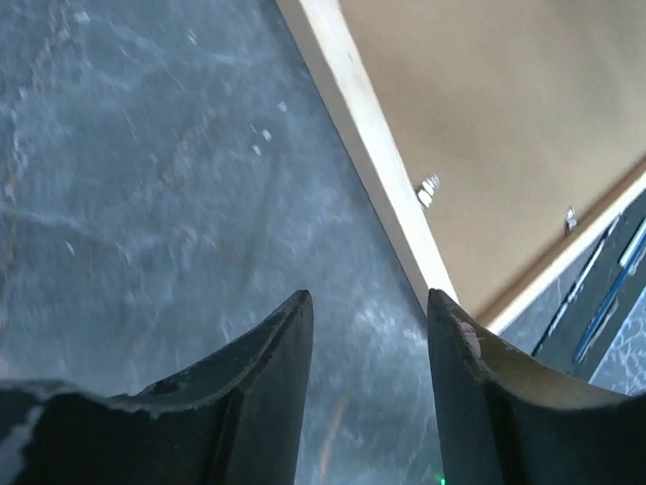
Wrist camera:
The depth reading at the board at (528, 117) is 255 mm.
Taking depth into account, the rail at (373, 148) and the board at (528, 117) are 120 mm apart.
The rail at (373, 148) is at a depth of 197 mm.
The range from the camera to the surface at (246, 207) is 199 mm.
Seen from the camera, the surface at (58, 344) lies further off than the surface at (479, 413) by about 110 mm.
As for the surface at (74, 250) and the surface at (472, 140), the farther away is the surface at (472, 140).
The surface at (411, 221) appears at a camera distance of 222 mm.
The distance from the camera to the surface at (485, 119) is 240 mm.
